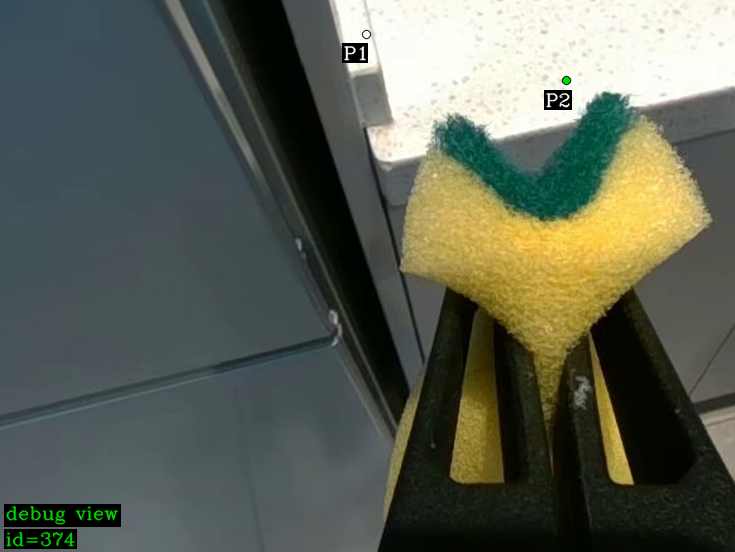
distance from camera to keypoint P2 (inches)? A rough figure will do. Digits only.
16

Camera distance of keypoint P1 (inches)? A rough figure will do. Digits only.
16

